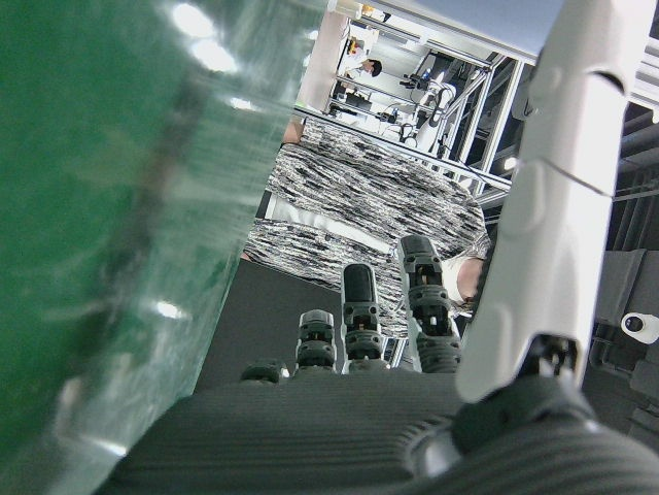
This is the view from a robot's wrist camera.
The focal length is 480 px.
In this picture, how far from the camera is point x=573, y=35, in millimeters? 114 millimeters
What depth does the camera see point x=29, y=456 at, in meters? 0.107 meters
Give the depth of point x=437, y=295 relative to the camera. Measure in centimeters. 21.3 centimeters
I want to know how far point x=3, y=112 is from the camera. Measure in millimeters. 70 millimeters
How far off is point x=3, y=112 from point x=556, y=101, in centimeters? 11.0 centimeters
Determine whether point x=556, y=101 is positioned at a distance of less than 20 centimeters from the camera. yes
